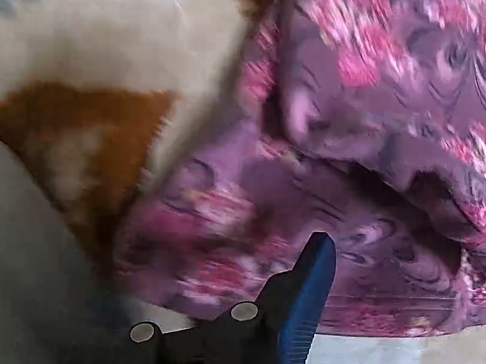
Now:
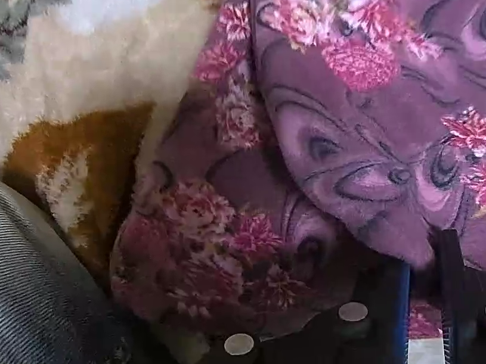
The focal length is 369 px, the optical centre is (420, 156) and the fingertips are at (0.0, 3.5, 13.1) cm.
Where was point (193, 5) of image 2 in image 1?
[229, 5]
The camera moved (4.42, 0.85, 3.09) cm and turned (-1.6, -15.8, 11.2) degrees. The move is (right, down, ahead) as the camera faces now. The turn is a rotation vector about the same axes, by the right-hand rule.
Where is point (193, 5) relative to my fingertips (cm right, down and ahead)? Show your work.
Match in image 1: (229, 5)
Lens distortion: too large to triangulate
Estimated depth ≈ 13.7 cm
Right of the camera ≈ -10.6 cm
Down from the camera ≈ -7.0 cm
Offset = (right, down, depth) − fingertips = (-10.6, -7.0, 13.7) − (0.0, 3.5, 13.1) = (-10.6, -10.5, 0.6) cm
Would closing now pinch that exact spot? no
